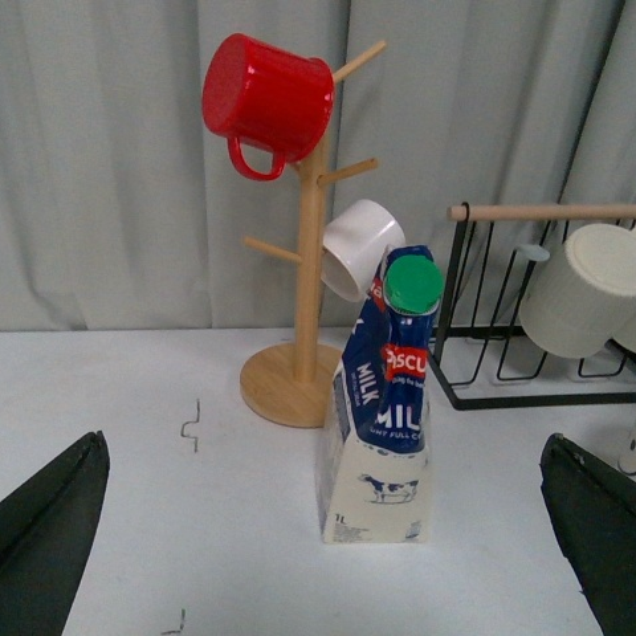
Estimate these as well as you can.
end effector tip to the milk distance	20.2 centimeters.
